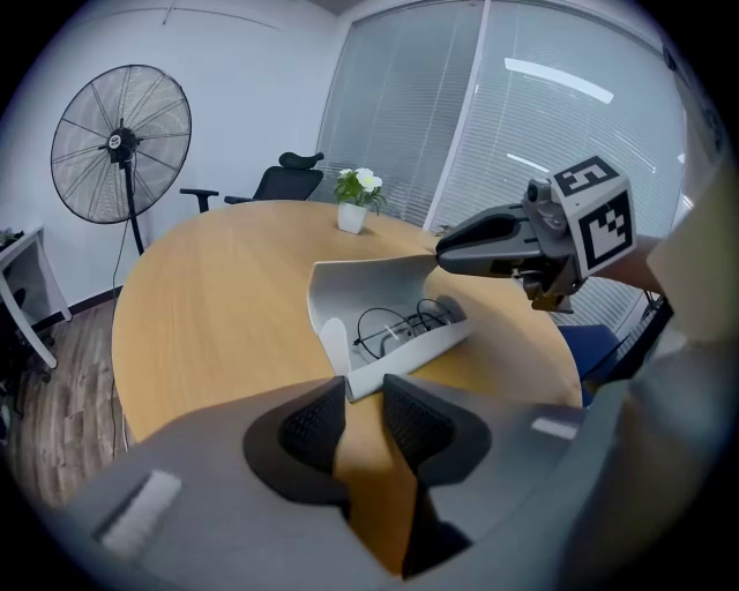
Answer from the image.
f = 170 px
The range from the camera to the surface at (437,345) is 14.6 cm.
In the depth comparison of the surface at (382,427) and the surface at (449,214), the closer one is the surface at (382,427).
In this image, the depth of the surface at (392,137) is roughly 81.7 cm.
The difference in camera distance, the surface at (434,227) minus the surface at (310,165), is -15.5 cm.
